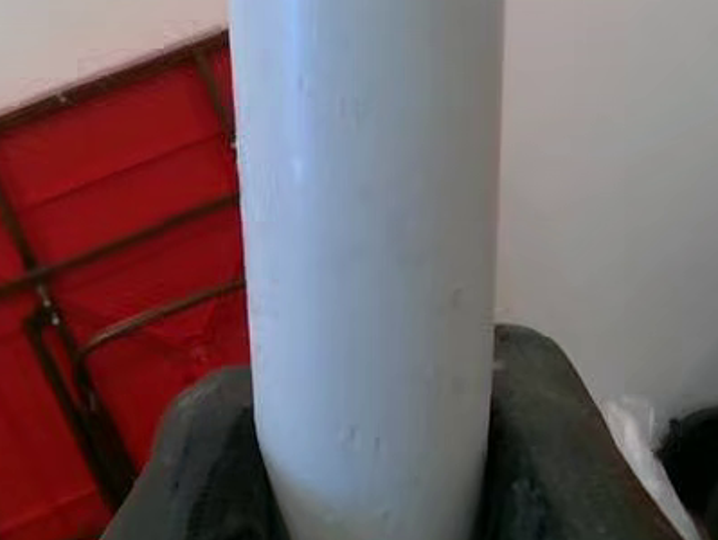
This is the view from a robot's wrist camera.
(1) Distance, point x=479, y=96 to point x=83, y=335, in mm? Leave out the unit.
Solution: 1042
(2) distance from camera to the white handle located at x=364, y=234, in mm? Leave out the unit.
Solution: 60
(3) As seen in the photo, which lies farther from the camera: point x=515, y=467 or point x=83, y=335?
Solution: point x=83, y=335
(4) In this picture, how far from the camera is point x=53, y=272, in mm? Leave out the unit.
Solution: 991
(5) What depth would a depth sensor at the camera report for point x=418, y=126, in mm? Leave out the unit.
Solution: 60
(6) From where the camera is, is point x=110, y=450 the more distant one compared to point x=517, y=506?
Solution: yes
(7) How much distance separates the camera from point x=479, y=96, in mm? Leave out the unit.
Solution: 63
